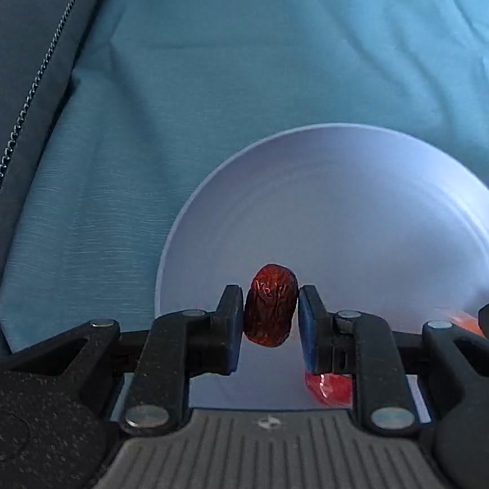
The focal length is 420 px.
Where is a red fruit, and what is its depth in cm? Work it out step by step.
Position in the image: (270, 306)
Endpoints: (260, 345), (280, 266)
Size in the image = sqrt((280 - 260)^2 + (345 - 266)^2) = 81 px
Real size: about 2.9 cm
Distance = focal length * real size / size in the image = 420 * 2.9 / 81 = 15.0 cm
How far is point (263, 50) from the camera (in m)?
0.310
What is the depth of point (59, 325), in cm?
19.3
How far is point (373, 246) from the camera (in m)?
0.225
